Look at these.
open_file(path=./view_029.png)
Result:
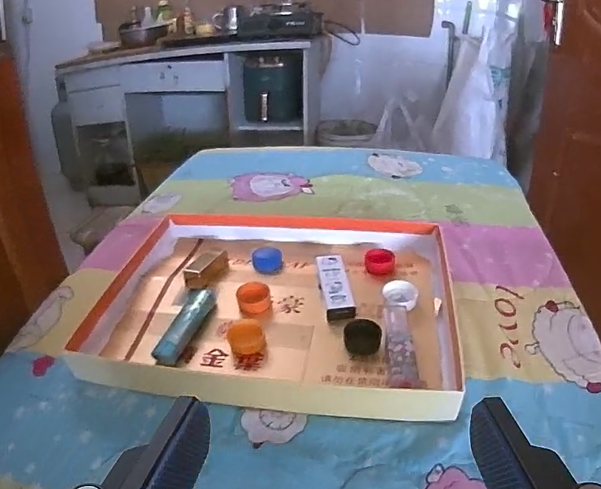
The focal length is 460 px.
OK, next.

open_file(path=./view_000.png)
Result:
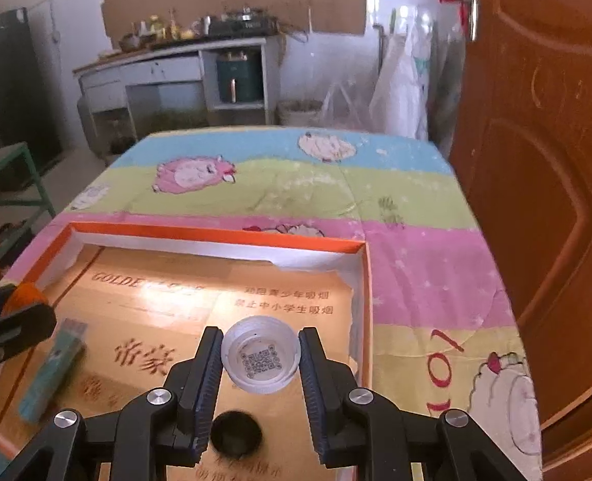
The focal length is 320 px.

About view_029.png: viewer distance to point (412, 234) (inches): 18
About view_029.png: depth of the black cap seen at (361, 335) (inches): 14
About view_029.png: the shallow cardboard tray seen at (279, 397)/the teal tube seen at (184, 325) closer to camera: shallow cardboard tray
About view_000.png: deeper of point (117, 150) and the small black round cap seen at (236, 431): point (117, 150)
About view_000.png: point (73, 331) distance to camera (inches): 8
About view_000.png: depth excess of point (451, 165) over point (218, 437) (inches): 31
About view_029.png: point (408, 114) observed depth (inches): 57
